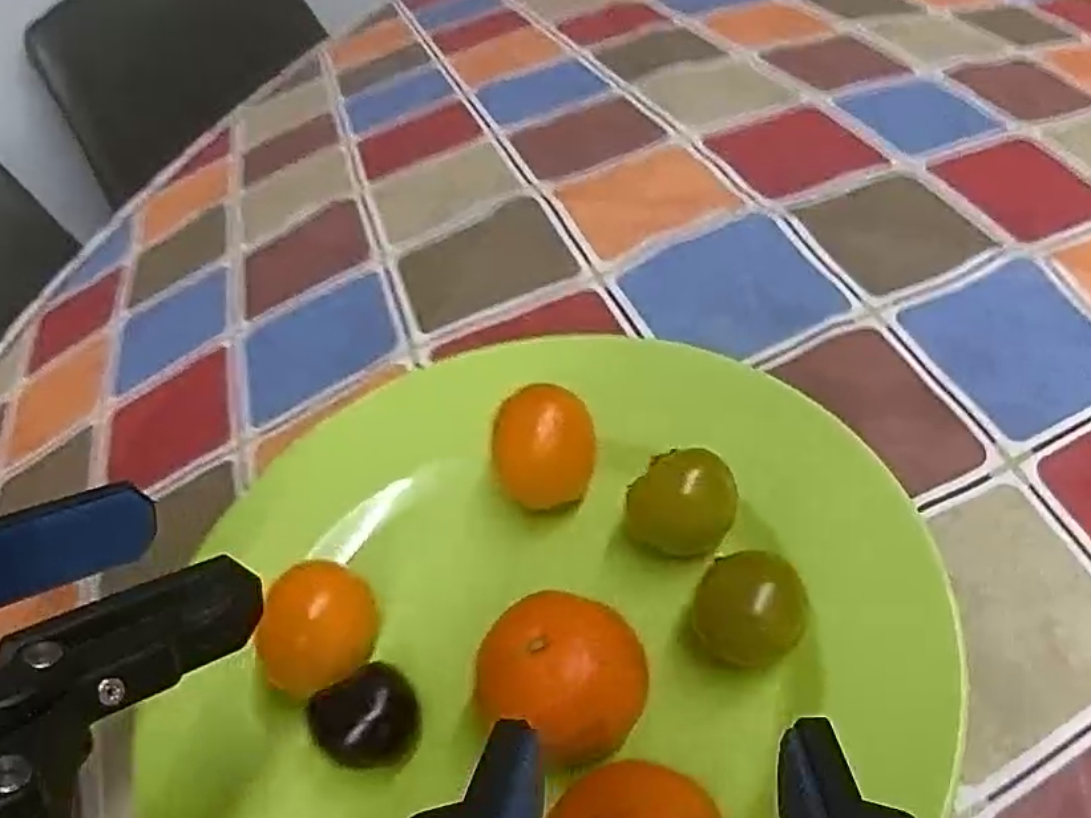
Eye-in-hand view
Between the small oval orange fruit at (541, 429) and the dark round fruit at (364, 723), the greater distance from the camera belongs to the small oval orange fruit.
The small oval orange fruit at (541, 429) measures 2.9 cm across.
